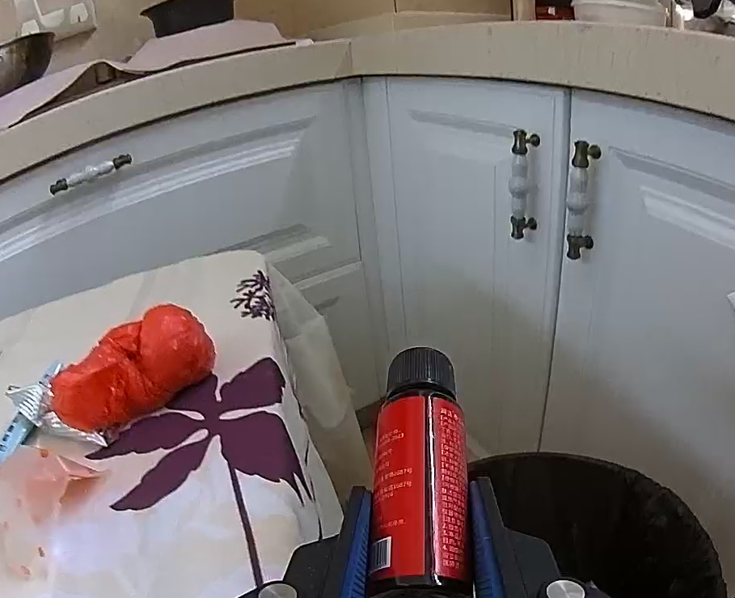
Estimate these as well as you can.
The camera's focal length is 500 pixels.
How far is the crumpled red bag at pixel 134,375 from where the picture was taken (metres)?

0.225 m

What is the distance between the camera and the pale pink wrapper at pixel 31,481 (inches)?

6.3 in

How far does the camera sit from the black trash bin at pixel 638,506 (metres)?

0.347 m

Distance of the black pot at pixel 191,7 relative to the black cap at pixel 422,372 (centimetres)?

92.0 cm

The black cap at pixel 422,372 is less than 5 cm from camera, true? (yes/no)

no

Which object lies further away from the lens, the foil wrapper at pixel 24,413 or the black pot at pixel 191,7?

the black pot

